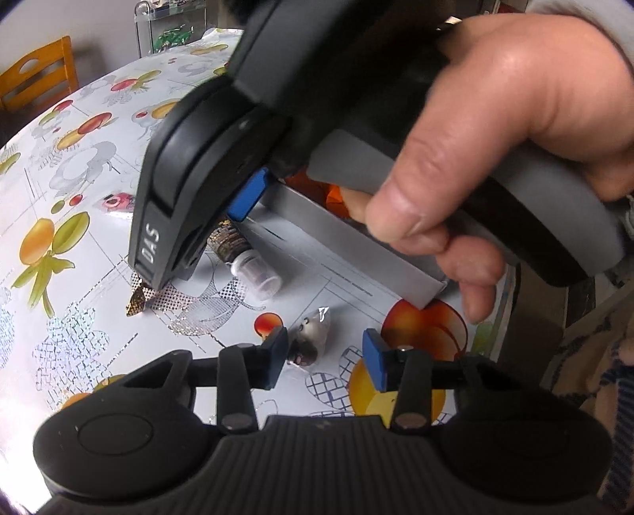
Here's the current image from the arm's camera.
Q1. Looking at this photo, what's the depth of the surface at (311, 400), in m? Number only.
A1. 0.153

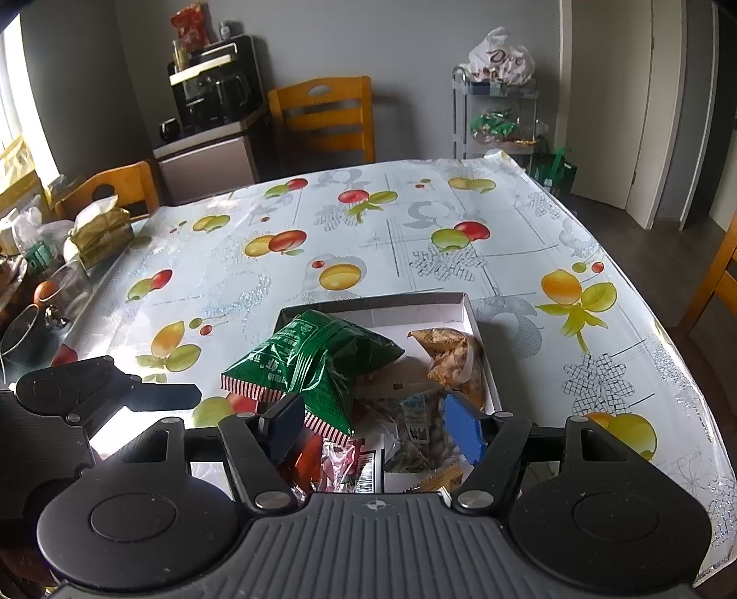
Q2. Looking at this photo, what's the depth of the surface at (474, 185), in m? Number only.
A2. 0.586

